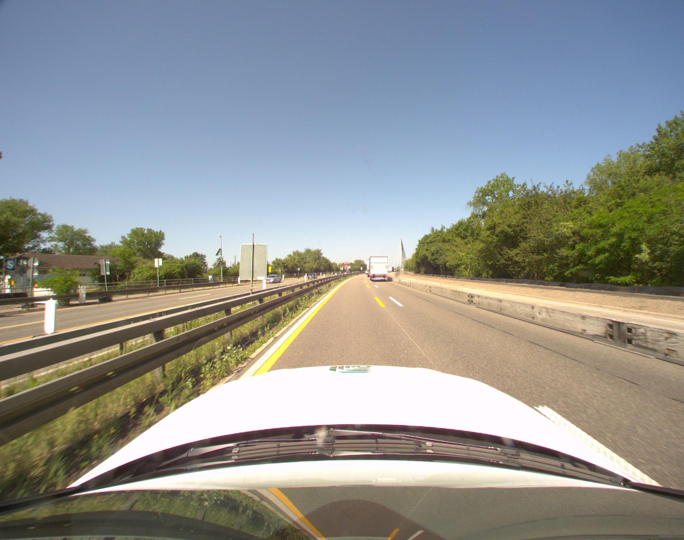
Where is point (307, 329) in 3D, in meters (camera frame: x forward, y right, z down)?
(6.81, -1.05, 1.60)

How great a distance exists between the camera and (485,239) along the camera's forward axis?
1147 inches

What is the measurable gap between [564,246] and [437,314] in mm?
17063

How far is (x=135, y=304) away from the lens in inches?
646

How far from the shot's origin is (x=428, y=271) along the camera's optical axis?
191 ft

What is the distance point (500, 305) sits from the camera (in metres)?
8.55

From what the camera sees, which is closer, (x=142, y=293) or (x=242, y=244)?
(x=242, y=244)

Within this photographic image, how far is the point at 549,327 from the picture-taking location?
21.2 ft

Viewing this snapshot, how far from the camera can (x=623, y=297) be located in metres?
10.3

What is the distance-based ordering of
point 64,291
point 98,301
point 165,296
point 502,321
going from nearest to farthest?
point 502,321
point 64,291
point 98,301
point 165,296

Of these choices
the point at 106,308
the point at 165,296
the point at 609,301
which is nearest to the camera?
the point at 609,301

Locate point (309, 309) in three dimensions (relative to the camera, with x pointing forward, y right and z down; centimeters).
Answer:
(987, -143, 157)

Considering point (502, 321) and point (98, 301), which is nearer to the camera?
point (502, 321)

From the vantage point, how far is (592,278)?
17.4m

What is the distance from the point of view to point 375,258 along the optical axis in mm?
33383

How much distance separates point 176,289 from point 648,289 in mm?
38624

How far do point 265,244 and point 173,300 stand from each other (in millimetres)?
11895

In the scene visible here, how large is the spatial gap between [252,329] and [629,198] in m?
24.2

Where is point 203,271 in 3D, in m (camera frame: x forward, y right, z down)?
(37.15, -20.73, 0.41)

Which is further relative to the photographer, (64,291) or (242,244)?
(64,291)

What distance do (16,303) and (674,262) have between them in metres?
33.5

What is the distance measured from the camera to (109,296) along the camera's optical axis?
73.4ft

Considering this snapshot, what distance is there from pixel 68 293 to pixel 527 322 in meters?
24.1
